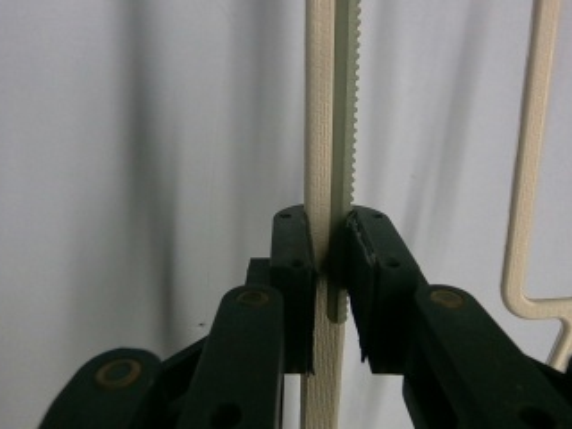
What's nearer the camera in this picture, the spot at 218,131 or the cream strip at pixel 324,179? The cream strip at pixel 324,179 is nearer.
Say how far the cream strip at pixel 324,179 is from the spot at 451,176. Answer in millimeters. 168 mm or so.
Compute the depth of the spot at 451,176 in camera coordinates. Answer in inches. That's 8.9 in.
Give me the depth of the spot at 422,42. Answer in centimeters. Roughly 19.2 cm.
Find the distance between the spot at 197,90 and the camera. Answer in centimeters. 13.9 cm, roughly.
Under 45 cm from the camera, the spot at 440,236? Yes
